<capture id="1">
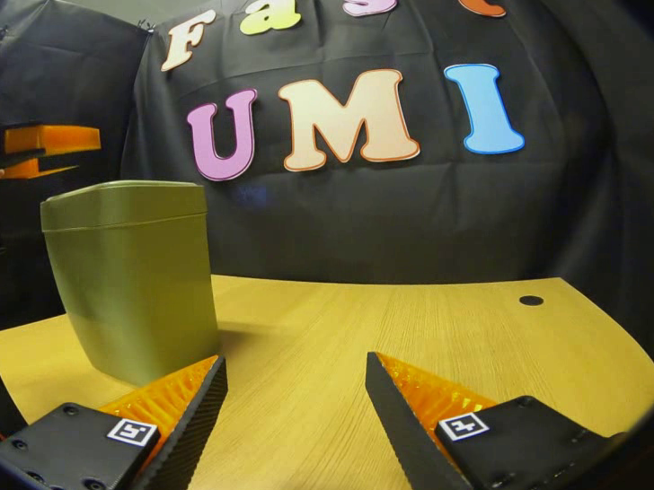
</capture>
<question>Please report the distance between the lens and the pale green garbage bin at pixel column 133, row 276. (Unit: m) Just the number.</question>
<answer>0.246</answer>
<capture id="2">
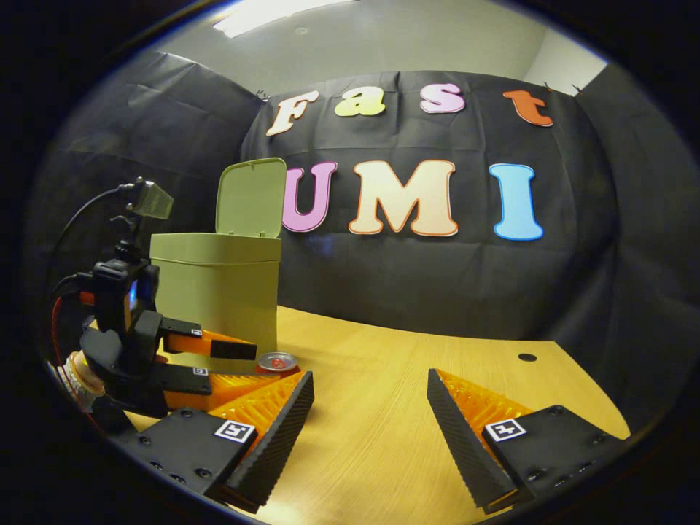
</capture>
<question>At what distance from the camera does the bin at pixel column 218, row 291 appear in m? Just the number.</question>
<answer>0.285</answer>
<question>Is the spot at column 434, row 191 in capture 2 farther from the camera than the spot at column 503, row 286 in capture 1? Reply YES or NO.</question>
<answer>YES</answer>
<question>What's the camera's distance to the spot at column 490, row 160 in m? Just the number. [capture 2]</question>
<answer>0.626</answer>
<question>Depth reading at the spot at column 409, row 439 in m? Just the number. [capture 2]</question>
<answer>0.218</answer>
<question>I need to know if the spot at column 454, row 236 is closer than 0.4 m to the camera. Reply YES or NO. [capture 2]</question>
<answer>NO</answer>
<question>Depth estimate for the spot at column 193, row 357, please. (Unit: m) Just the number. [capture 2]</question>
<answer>0.276</answer>
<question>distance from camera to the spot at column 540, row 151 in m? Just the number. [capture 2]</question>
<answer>0.546</answer>
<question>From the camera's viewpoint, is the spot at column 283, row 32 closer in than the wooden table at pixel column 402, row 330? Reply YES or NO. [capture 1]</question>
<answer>NO</answer>
